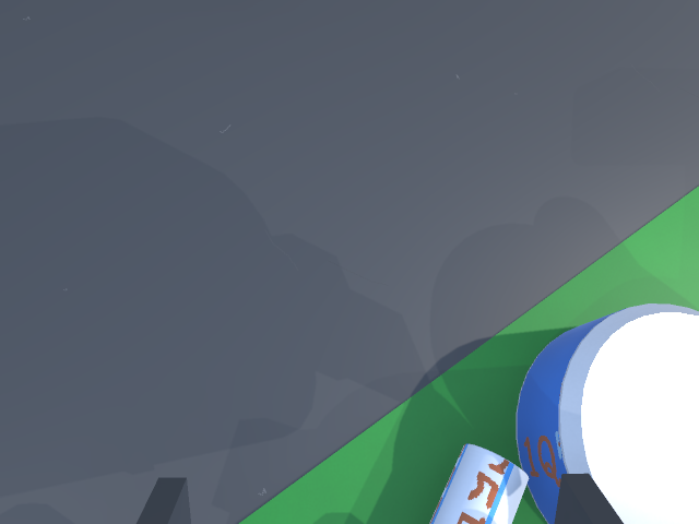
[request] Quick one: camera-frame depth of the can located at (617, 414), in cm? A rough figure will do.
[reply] around 14 centimeters
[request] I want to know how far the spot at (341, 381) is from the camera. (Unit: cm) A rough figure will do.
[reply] around 17 centimeters
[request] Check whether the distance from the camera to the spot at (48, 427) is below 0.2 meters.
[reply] yep
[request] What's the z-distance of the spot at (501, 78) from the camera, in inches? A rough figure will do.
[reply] around 9 inches
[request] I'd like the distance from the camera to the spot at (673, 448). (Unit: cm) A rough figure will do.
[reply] around 14 centimeters
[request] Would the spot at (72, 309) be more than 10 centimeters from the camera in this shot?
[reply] yep
